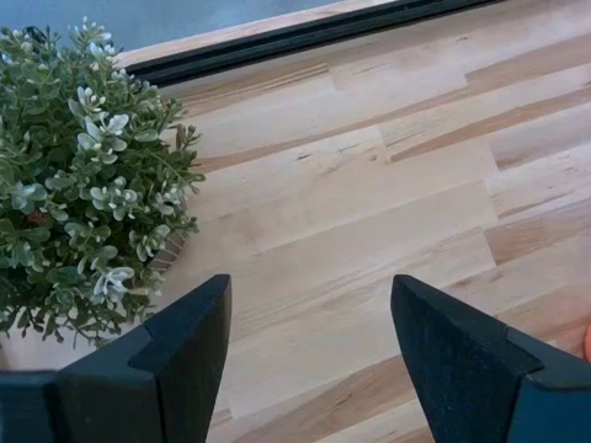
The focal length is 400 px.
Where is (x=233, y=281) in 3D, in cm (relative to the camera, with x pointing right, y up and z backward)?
(-5.8, -5.6, -37.0)

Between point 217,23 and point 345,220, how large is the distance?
0.787 feet

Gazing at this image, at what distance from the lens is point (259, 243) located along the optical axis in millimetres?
379

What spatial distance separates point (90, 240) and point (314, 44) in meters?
0.326

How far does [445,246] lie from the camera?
1.345 ft

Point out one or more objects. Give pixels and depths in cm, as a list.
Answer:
- plant (20,196): 15.1 cm

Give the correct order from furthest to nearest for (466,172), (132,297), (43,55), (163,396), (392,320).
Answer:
(466,172), (392,320), (132,297), (43,55), (163,396)

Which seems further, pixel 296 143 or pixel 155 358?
pixel 296 143

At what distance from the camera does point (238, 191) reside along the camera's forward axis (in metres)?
0.383

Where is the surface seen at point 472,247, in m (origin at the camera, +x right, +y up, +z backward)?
(0.181, -0.027, -0.415)

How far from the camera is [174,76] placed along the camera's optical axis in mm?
383

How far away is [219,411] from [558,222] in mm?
398

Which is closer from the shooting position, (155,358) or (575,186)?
(155,358)

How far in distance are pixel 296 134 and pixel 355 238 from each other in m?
0.118

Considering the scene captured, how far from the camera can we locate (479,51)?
1.476ft

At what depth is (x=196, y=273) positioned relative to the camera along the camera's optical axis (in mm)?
365

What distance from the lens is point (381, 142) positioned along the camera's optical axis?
1.359ft

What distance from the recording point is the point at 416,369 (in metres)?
0.093
